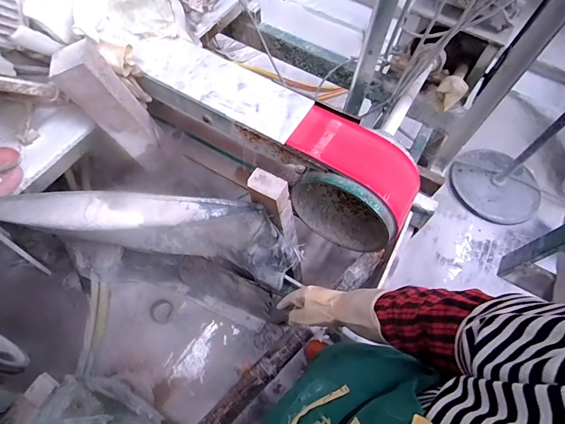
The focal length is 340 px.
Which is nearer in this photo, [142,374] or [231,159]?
[231,159]

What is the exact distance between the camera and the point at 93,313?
124.9 centimetres

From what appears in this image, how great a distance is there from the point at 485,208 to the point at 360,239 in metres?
0.96

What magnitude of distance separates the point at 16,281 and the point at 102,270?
341 mm

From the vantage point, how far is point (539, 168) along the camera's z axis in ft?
5.45

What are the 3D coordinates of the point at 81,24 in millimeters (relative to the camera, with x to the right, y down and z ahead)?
(-404, -377, 686)

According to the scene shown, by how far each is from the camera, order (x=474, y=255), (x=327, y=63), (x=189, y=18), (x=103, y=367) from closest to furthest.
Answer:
(x=189, y=18)
(x=103, y=367)
(x=327, y=63)
(x=474, y=255)

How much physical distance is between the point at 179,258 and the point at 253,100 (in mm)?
676

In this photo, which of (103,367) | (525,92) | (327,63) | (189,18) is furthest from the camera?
(525,92)

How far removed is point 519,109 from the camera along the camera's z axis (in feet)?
6.14

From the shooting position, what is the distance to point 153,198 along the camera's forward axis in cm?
77.3

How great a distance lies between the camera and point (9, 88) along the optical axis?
25.27 inches

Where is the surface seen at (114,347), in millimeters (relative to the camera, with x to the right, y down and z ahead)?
(-595, 479, 1212)

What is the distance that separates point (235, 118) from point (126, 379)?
0.99 m

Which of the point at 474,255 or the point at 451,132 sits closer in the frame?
the point at 451,132

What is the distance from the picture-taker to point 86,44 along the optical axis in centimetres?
69.1

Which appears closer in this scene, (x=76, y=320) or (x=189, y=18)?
(x=189, y=18)

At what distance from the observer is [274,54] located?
1.38m

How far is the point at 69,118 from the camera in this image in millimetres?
824

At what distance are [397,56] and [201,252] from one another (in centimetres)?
95.4

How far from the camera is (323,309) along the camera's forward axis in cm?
56.9

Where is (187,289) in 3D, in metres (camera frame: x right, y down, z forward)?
(-0.368, 0.299, 1.317)

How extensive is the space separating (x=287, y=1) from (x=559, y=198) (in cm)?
200.8
